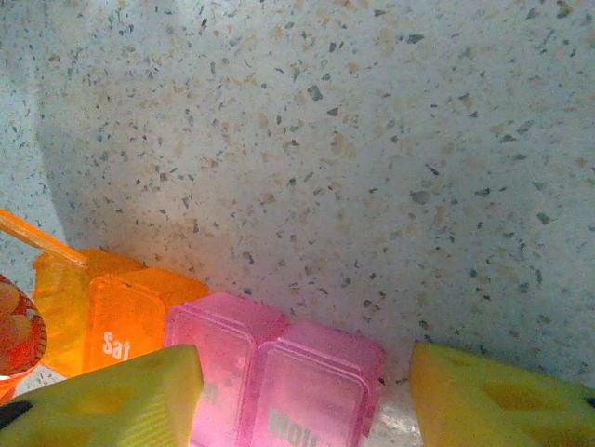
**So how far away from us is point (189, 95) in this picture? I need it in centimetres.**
11.7 cm.

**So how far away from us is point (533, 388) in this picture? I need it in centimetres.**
6.8 cm.

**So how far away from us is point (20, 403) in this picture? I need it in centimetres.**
6.3 cm.

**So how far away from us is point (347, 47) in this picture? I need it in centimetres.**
9.6 cm.

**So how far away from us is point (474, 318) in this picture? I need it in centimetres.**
8.9 cm.

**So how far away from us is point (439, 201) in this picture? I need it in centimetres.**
9.0 cm.

